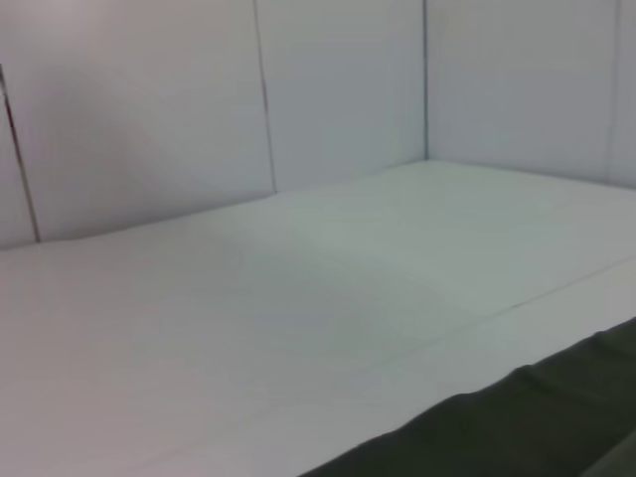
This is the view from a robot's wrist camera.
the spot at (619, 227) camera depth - 77.2 cm
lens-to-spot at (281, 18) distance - 97.7 cm
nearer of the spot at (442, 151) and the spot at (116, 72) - the spot at (116, 72)
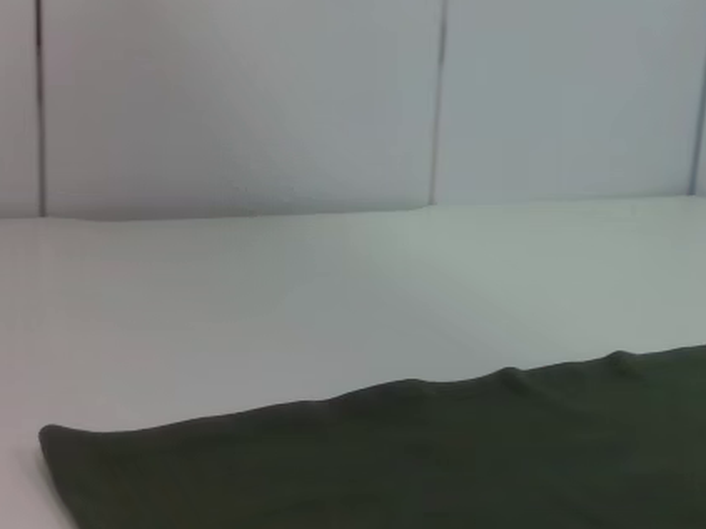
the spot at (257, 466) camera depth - 49.0 cm
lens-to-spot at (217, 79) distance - 93.2 cm
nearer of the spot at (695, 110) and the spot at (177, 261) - the spot at (177, 261)
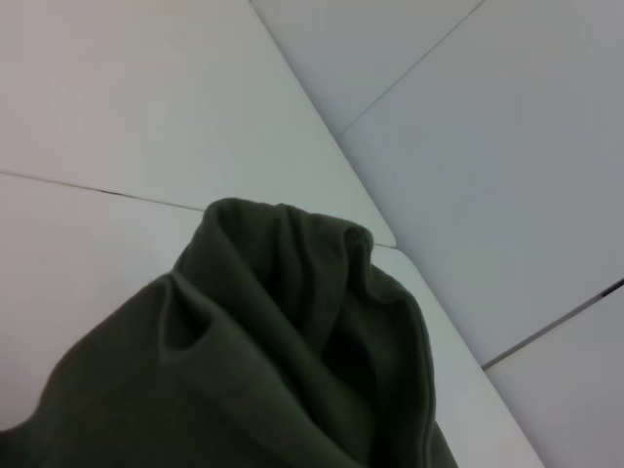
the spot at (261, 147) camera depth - 64.3 cm
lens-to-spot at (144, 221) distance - 40.9 cm
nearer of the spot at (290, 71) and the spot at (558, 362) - the spot at (558, 362)
